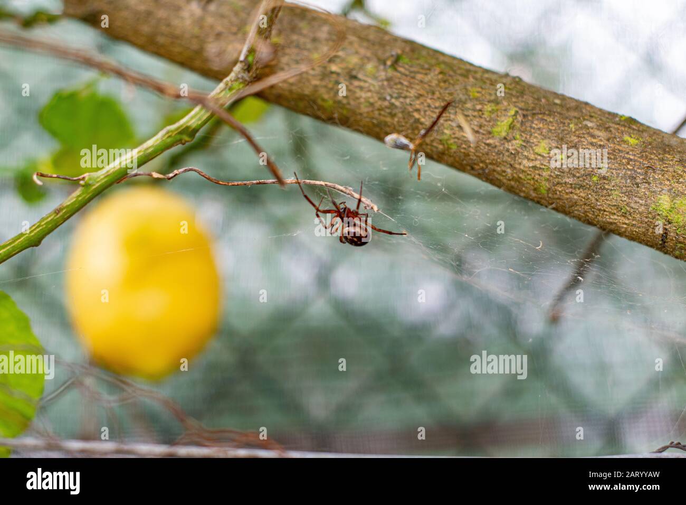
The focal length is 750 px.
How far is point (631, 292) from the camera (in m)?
0.256
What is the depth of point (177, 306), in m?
0.234
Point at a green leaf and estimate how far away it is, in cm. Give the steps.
Location: (84, 125)
Edges: (53, 136), (125, 112)
Size in pixels = √((125 − 53)² + (136 − 112)²) = 76 px
Physical size ≈ 3.0 cm
Depth = focal length × physical size ÷ size in pixels = 750 × 3.0 ÷ 76 = 29.6 cm
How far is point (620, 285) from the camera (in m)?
0.258
